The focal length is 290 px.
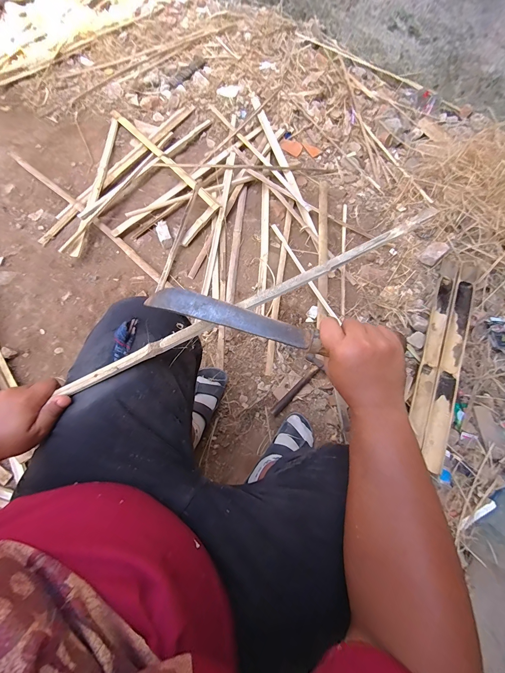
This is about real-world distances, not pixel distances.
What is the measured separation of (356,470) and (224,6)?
2515mm

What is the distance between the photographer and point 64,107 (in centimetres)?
129.2

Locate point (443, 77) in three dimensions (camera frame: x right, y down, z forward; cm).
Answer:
(94.5, -128.0, 141.1)

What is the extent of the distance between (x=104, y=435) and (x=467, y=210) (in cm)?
139.1

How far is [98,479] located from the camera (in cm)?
37.5

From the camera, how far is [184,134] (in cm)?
124.6

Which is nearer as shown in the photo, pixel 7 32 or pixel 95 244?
pixel 95 244

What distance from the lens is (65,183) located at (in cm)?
110.4

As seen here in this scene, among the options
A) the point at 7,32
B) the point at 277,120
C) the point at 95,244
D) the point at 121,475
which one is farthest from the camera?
the point at 7,32

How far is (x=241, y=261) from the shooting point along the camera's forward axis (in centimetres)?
100.3

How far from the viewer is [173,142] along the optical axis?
48.01 inches

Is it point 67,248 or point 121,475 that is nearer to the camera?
point 121,475

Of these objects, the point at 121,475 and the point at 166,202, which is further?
the point at 166,202

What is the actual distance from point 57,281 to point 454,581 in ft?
3.670

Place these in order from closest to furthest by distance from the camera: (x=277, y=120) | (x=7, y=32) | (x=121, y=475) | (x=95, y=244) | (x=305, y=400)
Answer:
(x=121, y=475) → (x=305, y=400) → (x=95, y=244) → (x=277, y=120) → (x=7, y=32)

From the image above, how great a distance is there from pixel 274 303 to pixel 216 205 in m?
0.428

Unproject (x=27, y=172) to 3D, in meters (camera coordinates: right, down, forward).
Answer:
(-0.871, -0.637, 1.108)

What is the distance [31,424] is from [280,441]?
0.541 meters

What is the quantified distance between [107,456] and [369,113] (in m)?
1.710

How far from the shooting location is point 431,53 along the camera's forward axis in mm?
1393

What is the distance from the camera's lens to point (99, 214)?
0.998 meters

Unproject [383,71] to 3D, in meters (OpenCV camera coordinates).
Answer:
(0.698, -1.409, 1.521)

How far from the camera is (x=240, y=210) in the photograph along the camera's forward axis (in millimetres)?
1092
